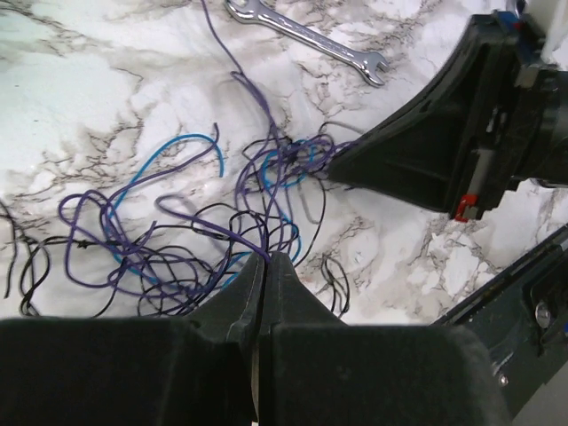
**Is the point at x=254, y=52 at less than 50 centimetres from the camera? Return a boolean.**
True

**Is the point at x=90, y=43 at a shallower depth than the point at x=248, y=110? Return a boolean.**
True

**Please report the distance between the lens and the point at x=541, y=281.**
~40 centimetres.

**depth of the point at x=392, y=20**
~32 centimetres.

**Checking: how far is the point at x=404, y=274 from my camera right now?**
~30 centimetres.

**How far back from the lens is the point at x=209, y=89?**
~23 centimetres.

